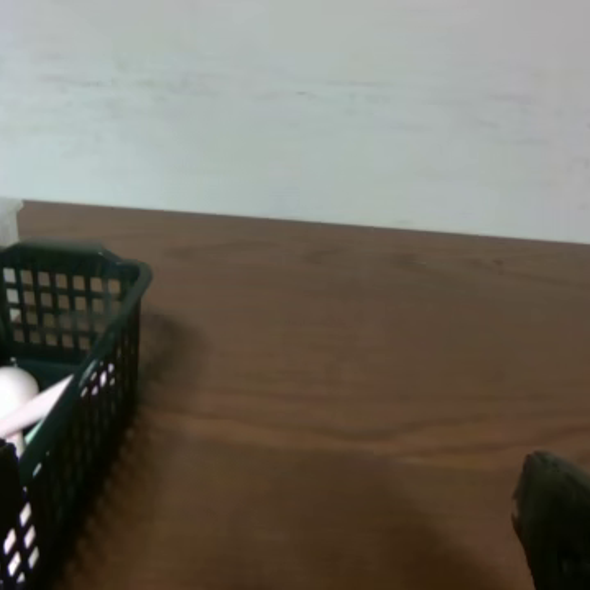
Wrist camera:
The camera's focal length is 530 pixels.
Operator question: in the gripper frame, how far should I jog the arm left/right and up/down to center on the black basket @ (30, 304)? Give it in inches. Move the gripper 6.3 inches to the left and 3.4 inches down.
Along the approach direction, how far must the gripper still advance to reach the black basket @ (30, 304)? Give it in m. Approx. 0.252 metres.
